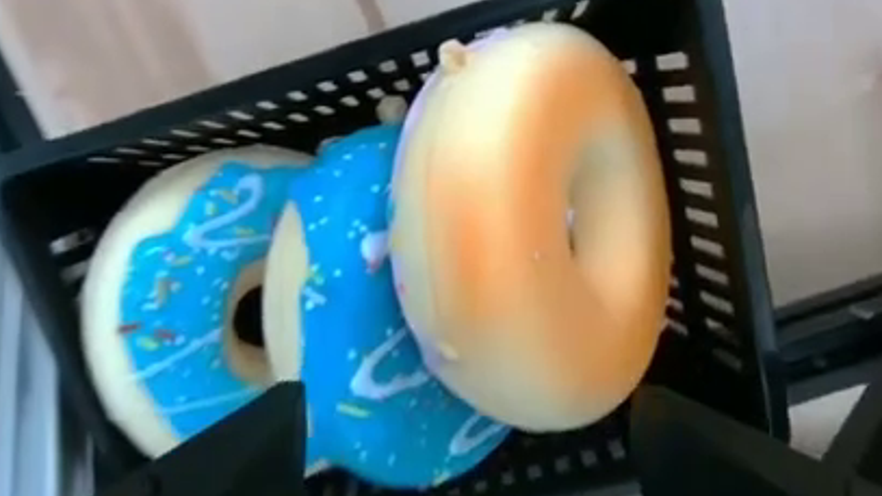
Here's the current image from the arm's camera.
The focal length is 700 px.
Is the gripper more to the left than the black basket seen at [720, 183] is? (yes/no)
yes
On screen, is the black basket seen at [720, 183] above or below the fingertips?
above
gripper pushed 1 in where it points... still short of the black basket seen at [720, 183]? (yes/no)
yes
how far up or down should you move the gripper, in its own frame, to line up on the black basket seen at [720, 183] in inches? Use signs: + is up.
1.0
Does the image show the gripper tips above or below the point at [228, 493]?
above
